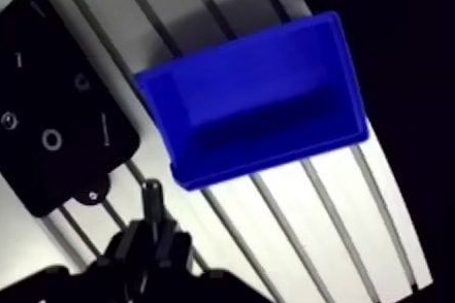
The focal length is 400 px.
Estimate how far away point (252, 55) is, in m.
0.34
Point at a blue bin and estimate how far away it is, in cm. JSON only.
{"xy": [256, 106], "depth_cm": 35.8}
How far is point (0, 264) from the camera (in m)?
0.44
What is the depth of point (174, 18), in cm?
32.9
